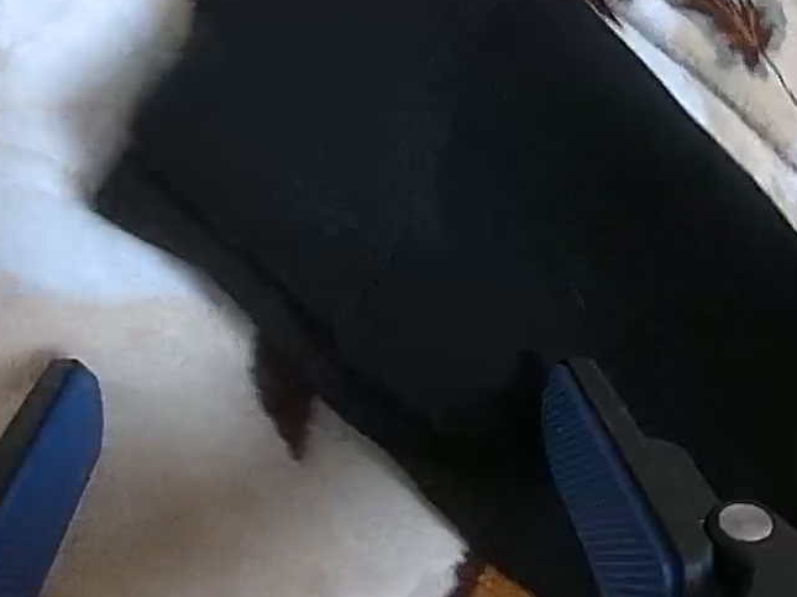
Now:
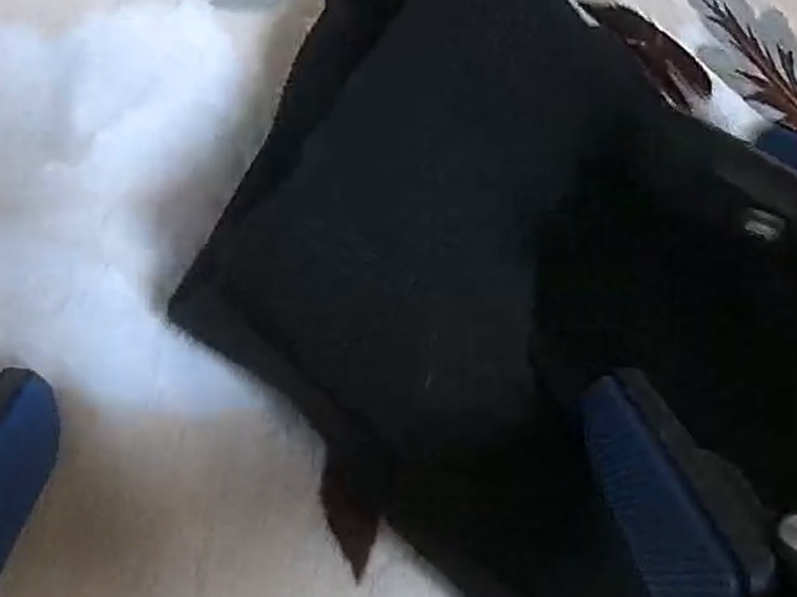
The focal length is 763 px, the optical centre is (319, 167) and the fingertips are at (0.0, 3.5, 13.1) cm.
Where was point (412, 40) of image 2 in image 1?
out of view
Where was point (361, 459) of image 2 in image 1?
[291, 337]
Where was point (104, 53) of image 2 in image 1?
out of view
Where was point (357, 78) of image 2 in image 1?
out of view
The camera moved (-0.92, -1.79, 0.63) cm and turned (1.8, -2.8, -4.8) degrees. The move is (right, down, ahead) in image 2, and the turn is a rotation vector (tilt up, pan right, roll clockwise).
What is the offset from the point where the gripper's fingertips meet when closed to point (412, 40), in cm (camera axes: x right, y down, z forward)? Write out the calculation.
Match in image 1: out of view, so can't triangulate
Depth ≈ 14.2 cm
Right of the camera = (x - centre x) * depth / focal length = (412 - 319) * 14.2 / 763 = 1.7 cm
Down from the camera = (y - centre y) * depth / focal length = (40 - 167) * 14.2 / 763 = -2.4 cm
From the fingertips = (right, down, depth) - fingertips = (1.7, -2.4, 14.2) - (0.0, 3.5, 13.1) = (1.7, -5.9, 1.1) cm
Between the fingers? no
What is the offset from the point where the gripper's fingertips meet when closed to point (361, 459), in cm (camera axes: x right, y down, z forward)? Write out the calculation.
Match in image 1: (291, 337)
Lens distortion: too large to triangulate
Depth ≈ 12.3 cm
Right of the camera ≈ 0.7 cm
Down from the camera ≈ 5.0 cm
From the fingertips = (right, down, depth) - fingertips = (0.7, 5.0, 12.3) - (0.0, 3.5, 13.1) = (0.7, 1.5, -0.8) cm
Between the fingers? maybe
